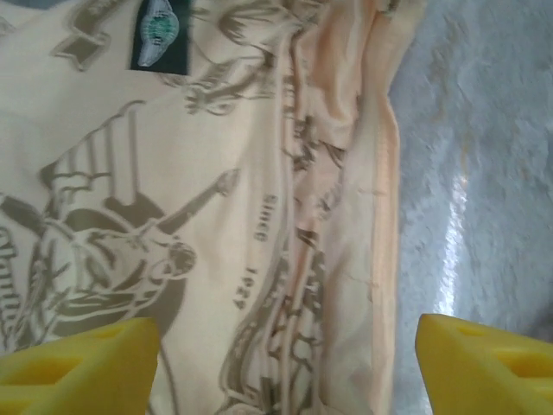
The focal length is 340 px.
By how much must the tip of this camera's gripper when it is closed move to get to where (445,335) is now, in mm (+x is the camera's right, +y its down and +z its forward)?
(37, -6, -15)

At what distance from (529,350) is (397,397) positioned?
0.323 ft

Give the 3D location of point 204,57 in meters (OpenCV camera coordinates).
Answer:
(-0.040, -0.078, 0.175)

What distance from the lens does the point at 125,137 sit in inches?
6.39

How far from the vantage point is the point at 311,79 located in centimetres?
18.0

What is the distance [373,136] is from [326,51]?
2.09 inches

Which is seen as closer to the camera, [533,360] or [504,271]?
[533,360]

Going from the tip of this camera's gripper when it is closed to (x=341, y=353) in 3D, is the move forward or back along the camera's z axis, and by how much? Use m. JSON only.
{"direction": "forward", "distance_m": 0.064}

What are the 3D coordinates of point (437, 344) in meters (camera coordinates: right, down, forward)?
(0.038, 0.033, 0.081)

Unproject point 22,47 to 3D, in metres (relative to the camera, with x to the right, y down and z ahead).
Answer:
(-0.137, -0.085, 0.178)

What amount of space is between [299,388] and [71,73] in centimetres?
19.2

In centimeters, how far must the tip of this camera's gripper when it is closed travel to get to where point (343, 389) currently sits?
8.0

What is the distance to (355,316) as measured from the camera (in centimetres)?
16.1

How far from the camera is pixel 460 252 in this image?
0.167 meters

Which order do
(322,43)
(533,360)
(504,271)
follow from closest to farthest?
(533,360) → (504,271) → (322,43)

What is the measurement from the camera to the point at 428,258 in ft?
0.547

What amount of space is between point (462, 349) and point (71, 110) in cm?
19.1

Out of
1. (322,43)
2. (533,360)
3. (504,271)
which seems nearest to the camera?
(533,360)

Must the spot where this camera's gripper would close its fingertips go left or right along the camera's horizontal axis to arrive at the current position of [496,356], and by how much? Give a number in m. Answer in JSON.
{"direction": "right", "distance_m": 0.042}

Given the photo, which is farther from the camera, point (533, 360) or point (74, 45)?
point (74, 45)

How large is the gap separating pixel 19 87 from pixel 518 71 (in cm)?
27.1

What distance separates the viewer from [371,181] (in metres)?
0.179

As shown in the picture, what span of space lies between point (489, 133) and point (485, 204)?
0.135 ft

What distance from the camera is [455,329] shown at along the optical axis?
0.255ft

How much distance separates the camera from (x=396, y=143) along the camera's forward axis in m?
0.180

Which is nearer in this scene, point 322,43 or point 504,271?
point 504,271

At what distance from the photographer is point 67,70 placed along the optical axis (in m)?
0.177
